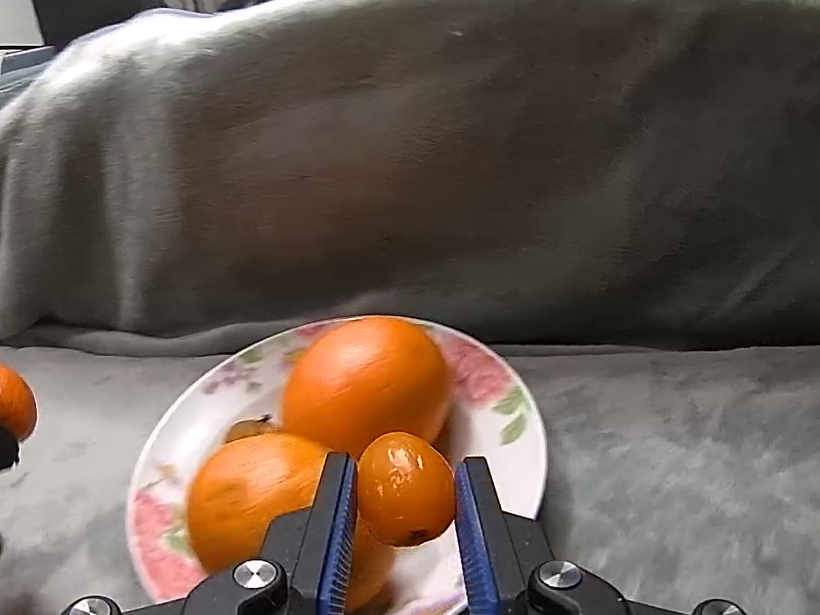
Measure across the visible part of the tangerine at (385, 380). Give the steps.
Physical size ≈ 6.8 cm
Endpoints: (282, 407), (447, 365)
Apparent size = sqrt((447 - 282)^2 + (407 - 365)^2) = 170 px
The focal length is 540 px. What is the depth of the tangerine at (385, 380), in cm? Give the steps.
Depth = focal length * physical size / apparent size = 540 * 6.8 / 170 = 21.6 cm
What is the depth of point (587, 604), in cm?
6.8
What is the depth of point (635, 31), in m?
0.181
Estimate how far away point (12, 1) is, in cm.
47.5
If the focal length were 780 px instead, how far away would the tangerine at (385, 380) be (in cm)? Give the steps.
Depth = focal length * physical size / apparent size = 780 * 6.8 / 170 = 31.2 cm
